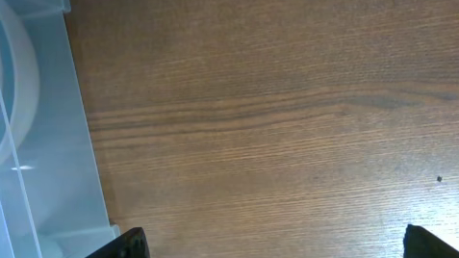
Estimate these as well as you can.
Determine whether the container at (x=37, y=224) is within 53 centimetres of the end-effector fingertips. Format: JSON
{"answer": true}

